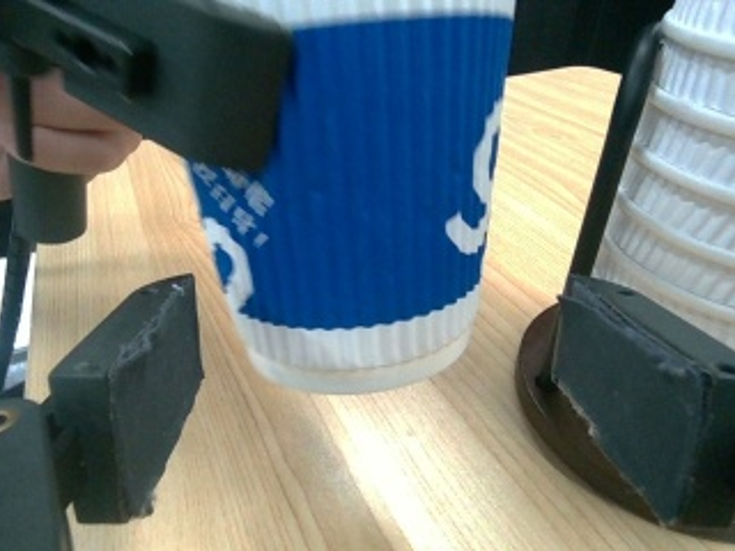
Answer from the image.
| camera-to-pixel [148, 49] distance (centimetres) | 6.6 |
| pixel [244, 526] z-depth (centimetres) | 15.7 |
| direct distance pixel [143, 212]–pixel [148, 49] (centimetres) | 28.5 |
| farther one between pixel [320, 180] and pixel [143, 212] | pixel [143, 212] |
